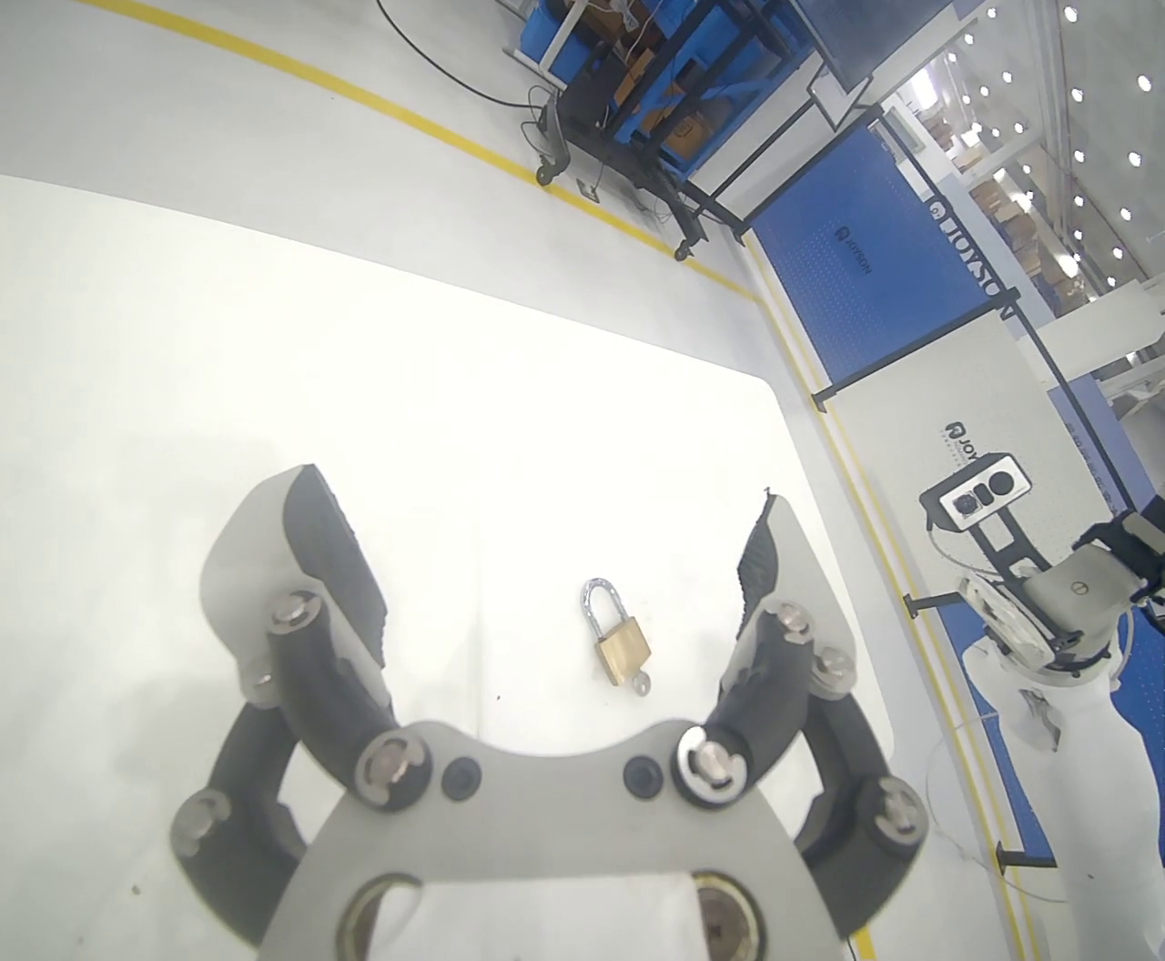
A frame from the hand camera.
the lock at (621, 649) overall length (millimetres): 99
